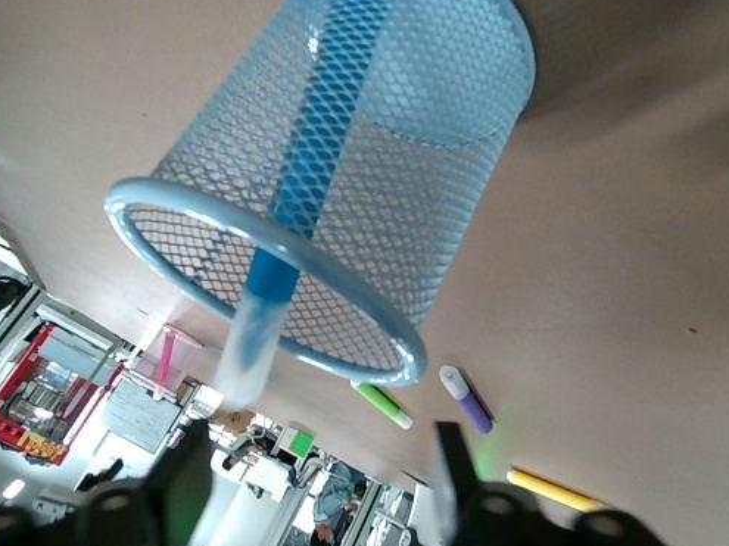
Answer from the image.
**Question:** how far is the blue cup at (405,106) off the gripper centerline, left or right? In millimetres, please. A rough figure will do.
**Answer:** Right: 21 mm

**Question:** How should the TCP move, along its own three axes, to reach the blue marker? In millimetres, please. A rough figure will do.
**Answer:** Left: 1 mm, up: 76 mm, back: 30 mm

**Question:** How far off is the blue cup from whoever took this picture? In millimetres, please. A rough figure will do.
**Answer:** Approximately 136 mm

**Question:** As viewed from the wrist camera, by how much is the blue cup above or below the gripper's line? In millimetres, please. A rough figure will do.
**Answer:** Up: 94 mm

